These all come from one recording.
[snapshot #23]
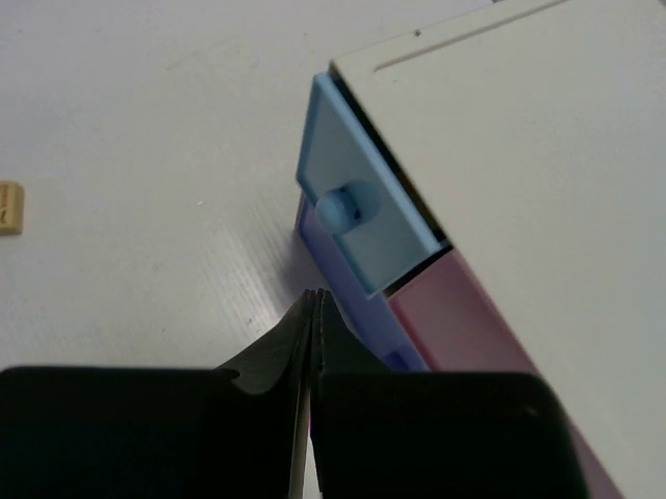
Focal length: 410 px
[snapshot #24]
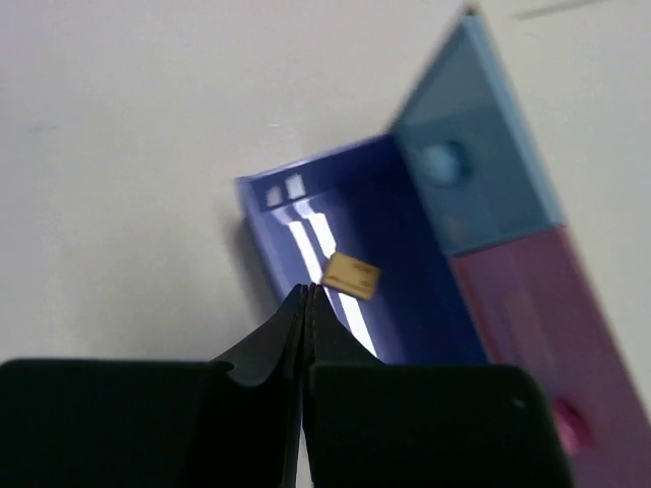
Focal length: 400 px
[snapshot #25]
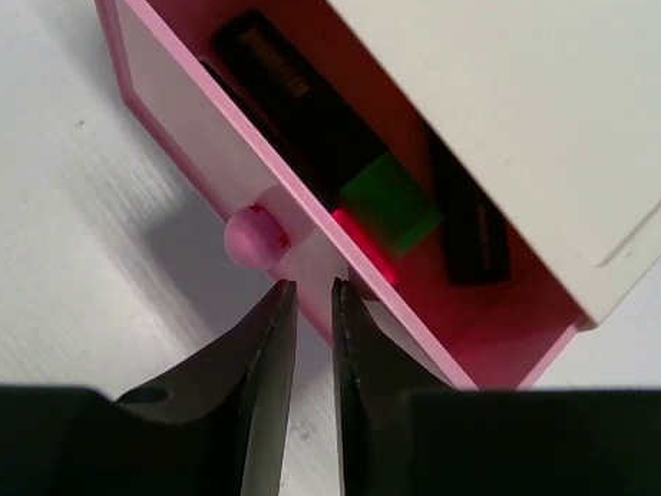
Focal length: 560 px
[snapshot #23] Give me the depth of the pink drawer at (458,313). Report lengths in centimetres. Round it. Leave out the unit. 14
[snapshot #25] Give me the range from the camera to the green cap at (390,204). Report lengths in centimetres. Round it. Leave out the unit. 20
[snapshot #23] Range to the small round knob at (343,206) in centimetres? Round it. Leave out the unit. 16
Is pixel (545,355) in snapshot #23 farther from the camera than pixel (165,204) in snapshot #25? No
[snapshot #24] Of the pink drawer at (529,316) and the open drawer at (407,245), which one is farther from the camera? open drawer
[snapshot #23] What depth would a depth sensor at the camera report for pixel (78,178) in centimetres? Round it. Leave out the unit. 27
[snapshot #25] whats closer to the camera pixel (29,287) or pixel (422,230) pixel (422,230)
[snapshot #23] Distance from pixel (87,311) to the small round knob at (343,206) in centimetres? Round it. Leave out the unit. 19
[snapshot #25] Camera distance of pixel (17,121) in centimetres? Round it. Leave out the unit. 27
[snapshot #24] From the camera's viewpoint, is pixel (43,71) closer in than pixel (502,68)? No
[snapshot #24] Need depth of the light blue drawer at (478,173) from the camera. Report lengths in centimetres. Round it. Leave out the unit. 15
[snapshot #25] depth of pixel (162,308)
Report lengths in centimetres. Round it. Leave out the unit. 27
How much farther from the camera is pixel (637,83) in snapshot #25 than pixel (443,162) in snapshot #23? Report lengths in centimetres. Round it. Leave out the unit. 2
